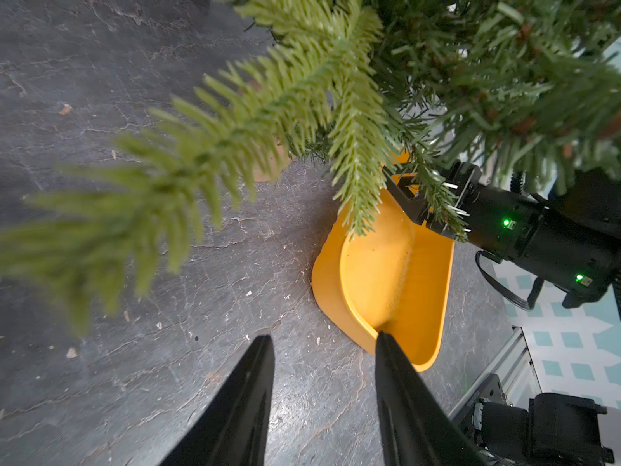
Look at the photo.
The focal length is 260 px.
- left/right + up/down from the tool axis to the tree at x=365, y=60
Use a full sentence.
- The alignment correction needed for the tree at x=365, y=60 in the gripper's own frame is 1.8 cm right and 9.6 cm up.
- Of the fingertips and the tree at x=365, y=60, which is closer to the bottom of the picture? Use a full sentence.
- The fingertips are nearer the bottom of the picture than the tree at x=365, y=60.
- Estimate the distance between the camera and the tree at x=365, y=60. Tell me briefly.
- The tree at x=365, y=60 sits 10.5 cm from the camera.
